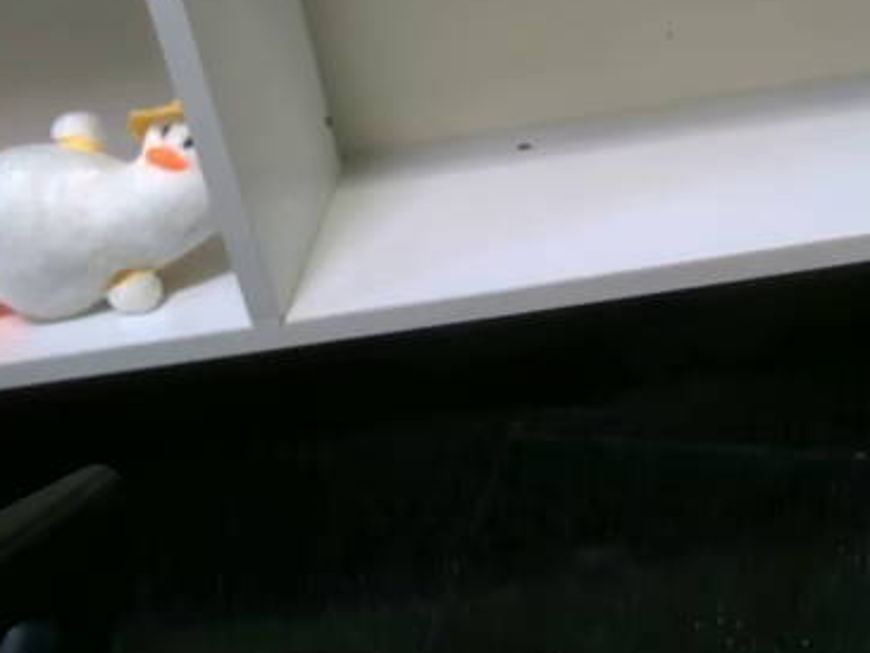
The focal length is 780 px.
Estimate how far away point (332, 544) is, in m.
0.33
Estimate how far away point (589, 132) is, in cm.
46.6
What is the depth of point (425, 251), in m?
0.36
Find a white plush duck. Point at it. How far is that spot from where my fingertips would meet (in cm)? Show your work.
Where the fingertips would meet: at (506, 488), depth ≈ 9.9 cm
White plush duck: at (75, 218), depth ≈ 33.4 cm
Forward = object depth − fingertip depth = 33.4 − 9.9 = 23.5 cm
Right of the fingertips ≈ -18.5 cm
Down from the fingertips ≈ -4.4 cm
Distance = √(forward² + right² + down²) = √(23.5² + (-18.5)² + (-4.4)²) = 30.2 cm
